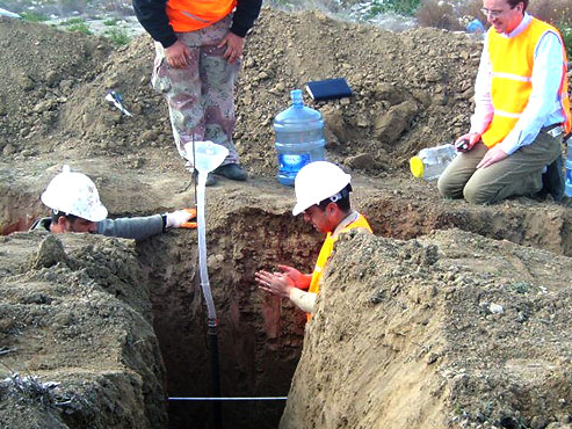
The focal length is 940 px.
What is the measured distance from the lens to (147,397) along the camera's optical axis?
4.55 meters

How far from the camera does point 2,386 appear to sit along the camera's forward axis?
3.29 m

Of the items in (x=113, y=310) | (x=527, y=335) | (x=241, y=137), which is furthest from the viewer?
(x=241, y=137)

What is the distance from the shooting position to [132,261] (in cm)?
544

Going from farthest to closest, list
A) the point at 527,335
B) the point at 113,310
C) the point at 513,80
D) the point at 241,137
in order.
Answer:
the point at 241,137, the point at 513,80, the point at 113,310, the point at 527,335

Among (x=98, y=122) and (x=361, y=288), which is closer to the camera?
(x=361, y=288)

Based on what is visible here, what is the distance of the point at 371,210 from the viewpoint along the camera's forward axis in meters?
6.56

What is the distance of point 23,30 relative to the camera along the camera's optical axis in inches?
378

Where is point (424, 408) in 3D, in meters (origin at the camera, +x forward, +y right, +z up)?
(3.53, 0.52, -0.73)

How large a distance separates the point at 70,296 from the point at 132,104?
432 centimetres

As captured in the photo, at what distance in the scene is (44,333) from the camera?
4163mm

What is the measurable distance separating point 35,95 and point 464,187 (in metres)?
4.45

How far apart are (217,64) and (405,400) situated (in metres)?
3.71

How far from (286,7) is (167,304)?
11.9 meters

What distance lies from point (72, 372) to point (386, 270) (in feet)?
5.13

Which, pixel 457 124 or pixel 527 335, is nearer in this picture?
pixel 527 335

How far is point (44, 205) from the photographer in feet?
22.1

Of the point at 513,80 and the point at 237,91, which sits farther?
the point at 237,91

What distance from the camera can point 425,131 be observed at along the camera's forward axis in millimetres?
8221

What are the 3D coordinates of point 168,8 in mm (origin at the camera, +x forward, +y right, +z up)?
(6494, -814, 1429)

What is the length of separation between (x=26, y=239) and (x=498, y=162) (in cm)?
316

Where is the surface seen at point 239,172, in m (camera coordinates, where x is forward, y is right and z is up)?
(7.18, -0.36, 0.32)

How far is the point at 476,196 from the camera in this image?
6.52m
